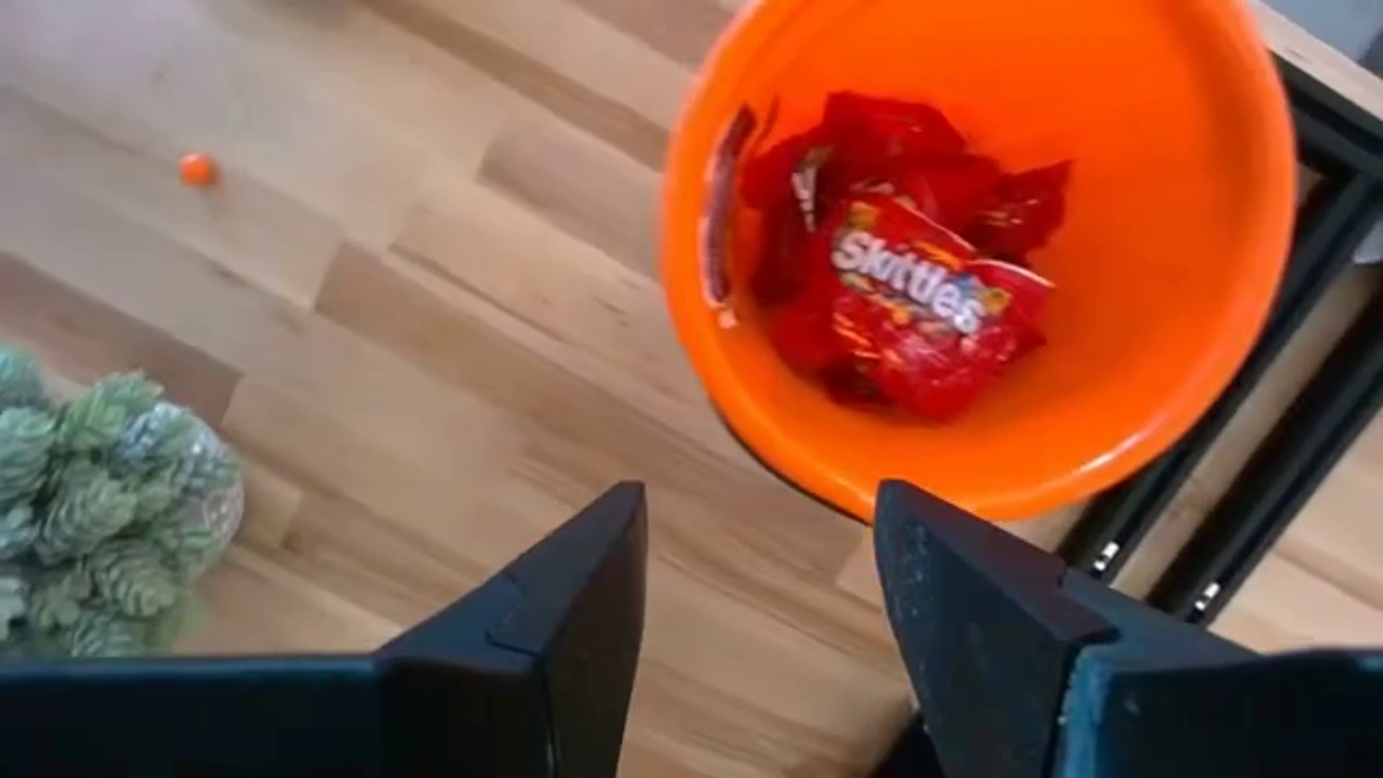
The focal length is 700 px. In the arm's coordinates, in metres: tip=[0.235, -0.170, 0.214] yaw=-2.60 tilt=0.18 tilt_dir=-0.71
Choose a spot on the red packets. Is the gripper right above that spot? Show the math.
Red packets: pixel (908, 273)
Going straight down, the gripper lands at: (762, 389)
Error right in the image ~ 0.051 m
Error up in the image ~ 0.032 m
Image right, in the arm's axes = (cos(yaw), sin(yaw)) = (cos(-2.60), sin(-2.60)) = (-0.857, -0.516)
Image up, in the arm's axes = (-sin(yaw), cos(yaw)) = (0.516, -0.857)
Move = error right * image right + error up * image up = 0.051 * (-0.857, -0.516) + 0.032 * (0.516, -0.857) = (-0.027, -0.054) m
Goal = tip + move = (0.235, -0.170) + (-0.027, -0.054) = (0.208, -0.224) m
Distance to move = sqrt((-0.027)**2 + (-0.054)**2) = 0.060 m
Lined up (within 0.02 m)? 0.060 >= 0.02, so no
